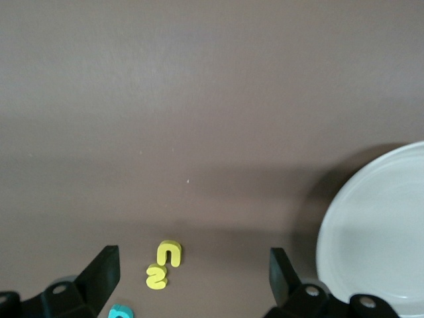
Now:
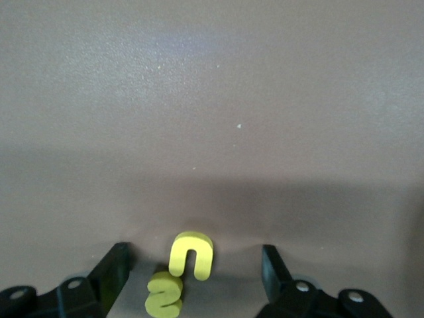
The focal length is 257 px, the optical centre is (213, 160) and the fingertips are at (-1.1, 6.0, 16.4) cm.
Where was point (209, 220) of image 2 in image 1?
[177, 233]
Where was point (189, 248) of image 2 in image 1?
[167, 250]
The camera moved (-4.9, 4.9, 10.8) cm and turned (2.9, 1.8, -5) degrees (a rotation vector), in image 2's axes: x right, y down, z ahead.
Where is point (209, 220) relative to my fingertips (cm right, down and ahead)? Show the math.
Match in image 1: (177, 233)
Lens distortion: small
Without the rotation = (177, 233) rotated by (-2.9, -1.8, 5) degrees = (161, 244)
Parallax in x = 161 - 209 = -48 px
Pixels from centre = 161 - 213 = -52 px
Depth = (focal length * move right - pixels from centre * move ahead) / parallax = (257 * (-4.9) - (-52) * 10.8) / (-48) = (-1259.3 - (-561.6)) / (-48) = -697.7 / (-48) = 14.5 cm
Right of the camera = (x - centre x) * depth / focal length = (209 - 213) * 14.5 / 257 = -0.2 cm
Down from the camera = (y - centre y) * depth / focal length = (220 - 160) * 14.5 / 257 = 3.4 cm
From the fingertips = (right, down, depth) - fingertips = (-0.2, 3.4, 14.5) - (-1.1, 6.0, 16.4) = (0.9, -2.6, -1.9) cm
Between the fingers? no
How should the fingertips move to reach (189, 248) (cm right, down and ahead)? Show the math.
Match in image 1: (167, 250)
Lens distortion: small
Without the rotation = (167, 250) rotated by (-2.9, -1.8, 5) degrees = (149, 261)
Parallax in x = 149 - 189 = -40 px
Pixels from centre = 149 - 213 = -64 px
Depth = (focal length * move right - pixels from centre * move ahead) / parallax = (257 * (-4.9) - (-64) * 10.8) / (-40) = (-1259.3 - (-691.2)) / (-40) = -568.1 / (-40) = 14.2 cm
Right of the camera = (x - centre x) * depth / focal length = (189 - 213) * 14.2 / 257 = -1.3 cm
Down from the camera = (y - centre y) * depth / focal length = (248 - 160) * 14.2 / 257 = 4.9 cm
From the fingertips = (right, down, depth) - fingertips = (-1.3, 4.9, 14.2) - (-1.1, 6.0, 16.4) = (-0.2, -1.1, -2.2) cm
Between the fingers? maybe
